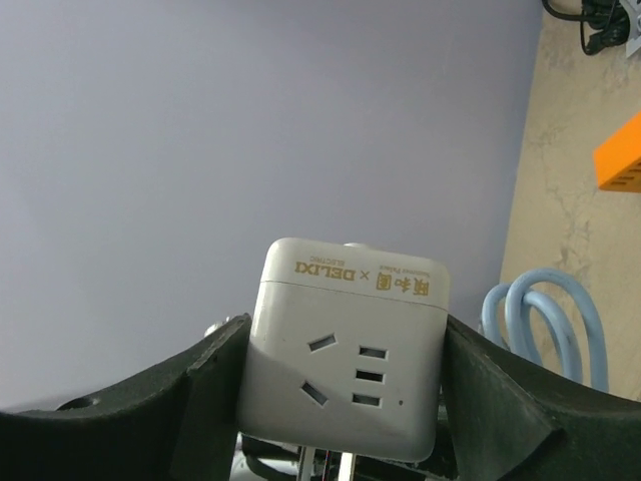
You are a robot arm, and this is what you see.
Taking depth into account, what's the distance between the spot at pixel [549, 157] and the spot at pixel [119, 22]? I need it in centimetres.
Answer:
62.7 cm
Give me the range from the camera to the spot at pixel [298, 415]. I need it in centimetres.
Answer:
11.1 cm
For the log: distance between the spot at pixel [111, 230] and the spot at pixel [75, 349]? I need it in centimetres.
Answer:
22.7 cm
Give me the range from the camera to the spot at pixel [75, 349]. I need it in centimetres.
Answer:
77.3 cm
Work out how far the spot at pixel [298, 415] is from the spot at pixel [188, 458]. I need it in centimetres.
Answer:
3.3 cm
